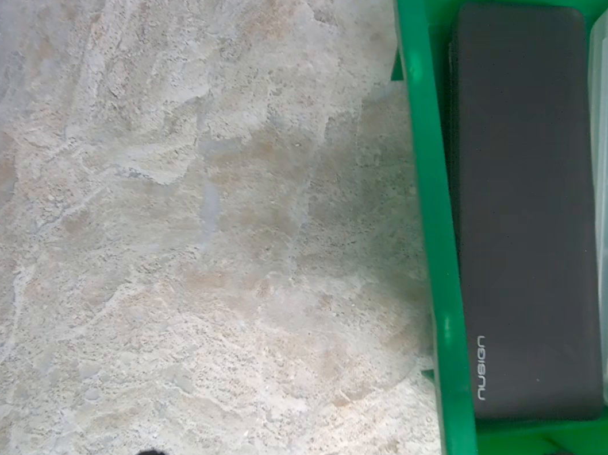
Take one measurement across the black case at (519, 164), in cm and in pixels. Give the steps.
Physical size ~ 19.1 cm
Edge pixels: (512, 4), (531, 419)
Size in the image = sqrt((531 - 512)**2 + (419 - 4)**2) = 415 px
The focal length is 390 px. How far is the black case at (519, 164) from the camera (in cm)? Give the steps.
Depth = focal length * physical size / size in the image = 390 * 19.1 / 415 = 17.9 cm
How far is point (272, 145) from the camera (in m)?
0.22
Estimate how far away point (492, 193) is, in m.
0.19
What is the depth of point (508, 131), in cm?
19.3
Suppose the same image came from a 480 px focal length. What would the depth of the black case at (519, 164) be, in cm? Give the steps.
Depth = focal length * physical size / size in the image = 480 * 19.1 / 415 = 22.1 cm
